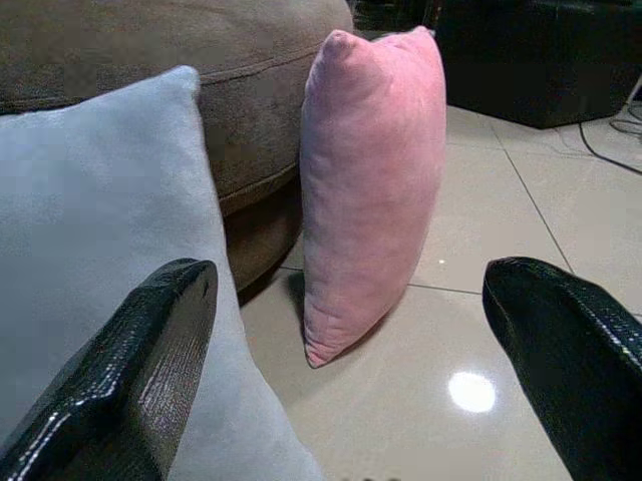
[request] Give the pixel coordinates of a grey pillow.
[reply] (90, 229)
